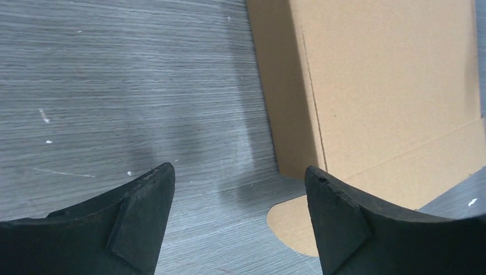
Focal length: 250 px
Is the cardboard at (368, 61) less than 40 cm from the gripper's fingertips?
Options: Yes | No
Yes
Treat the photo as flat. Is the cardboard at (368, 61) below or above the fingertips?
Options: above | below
above
